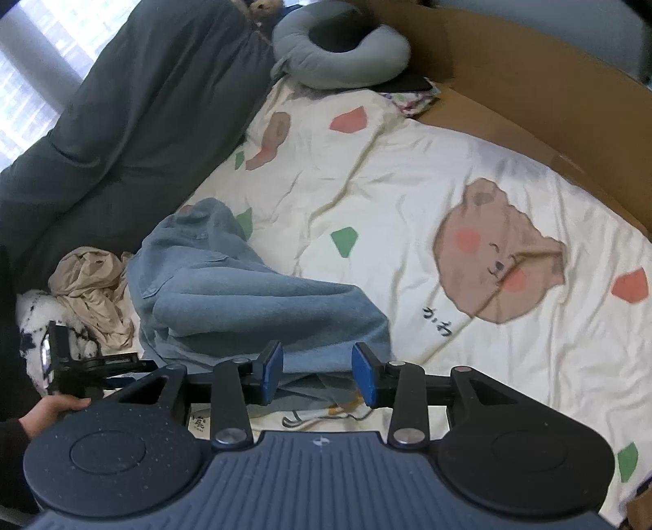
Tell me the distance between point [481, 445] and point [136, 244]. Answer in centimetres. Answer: 79.0 cm
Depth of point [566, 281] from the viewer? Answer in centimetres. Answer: 30.2 cm
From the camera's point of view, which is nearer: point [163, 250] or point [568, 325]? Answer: point [568, 325]
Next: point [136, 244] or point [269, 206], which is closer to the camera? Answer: point [269, 206]
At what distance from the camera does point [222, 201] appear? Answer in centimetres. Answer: 59.9 cm
